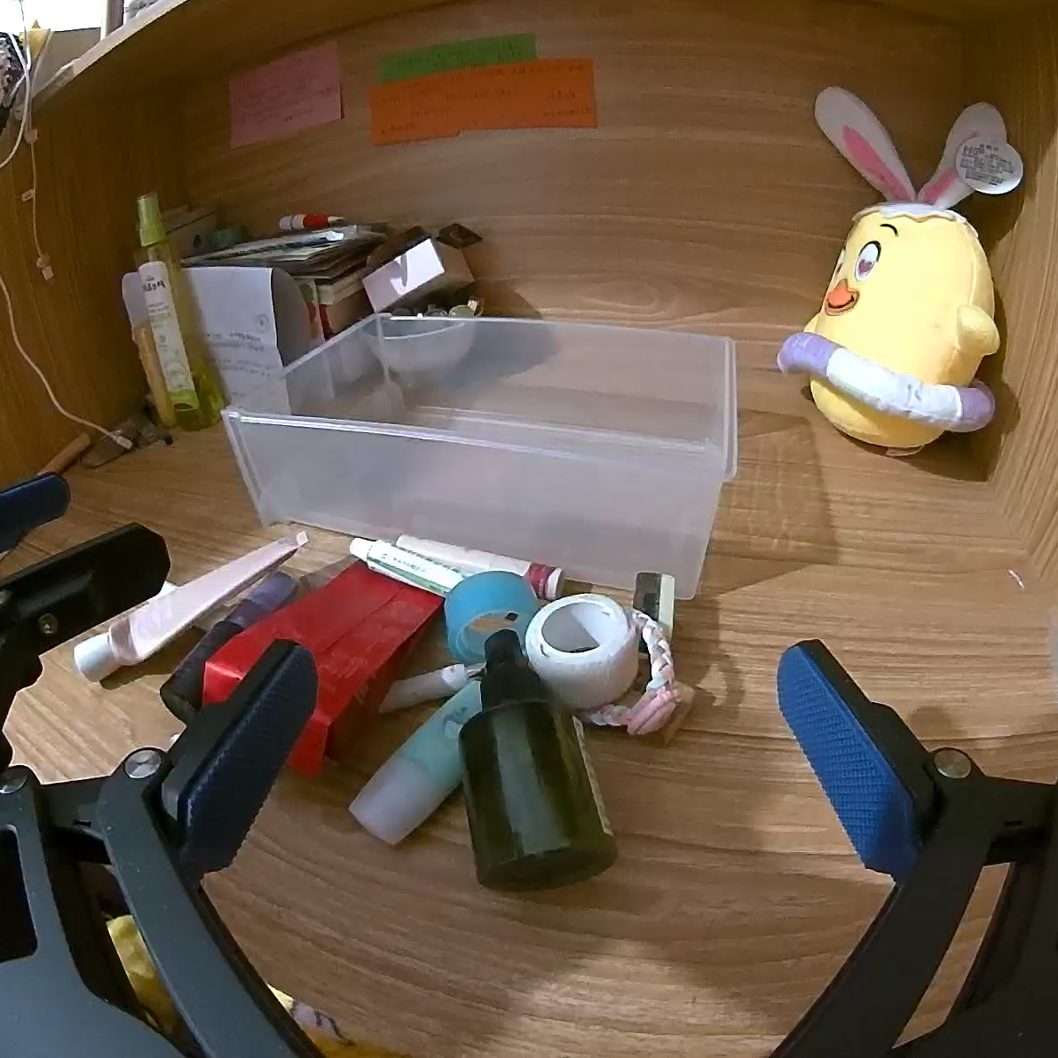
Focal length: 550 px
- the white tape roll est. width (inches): 1.5
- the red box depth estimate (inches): 8.3
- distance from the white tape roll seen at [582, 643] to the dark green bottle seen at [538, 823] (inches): 3.1
